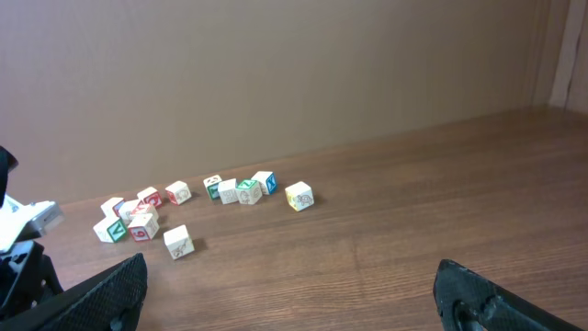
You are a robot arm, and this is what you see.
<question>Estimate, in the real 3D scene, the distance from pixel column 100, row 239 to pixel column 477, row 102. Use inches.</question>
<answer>29.4 in</answer>
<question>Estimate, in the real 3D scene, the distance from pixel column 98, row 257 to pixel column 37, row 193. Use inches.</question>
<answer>13.7 in</answer>
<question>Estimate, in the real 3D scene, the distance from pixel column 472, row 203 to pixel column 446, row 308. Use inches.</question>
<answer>13.9 in</answer>
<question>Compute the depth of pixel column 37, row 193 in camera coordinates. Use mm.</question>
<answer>651 mm</answer>
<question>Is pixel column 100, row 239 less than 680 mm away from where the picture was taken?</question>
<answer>yes</answer>
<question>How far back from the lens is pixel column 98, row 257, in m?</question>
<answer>0.445 m</answer>
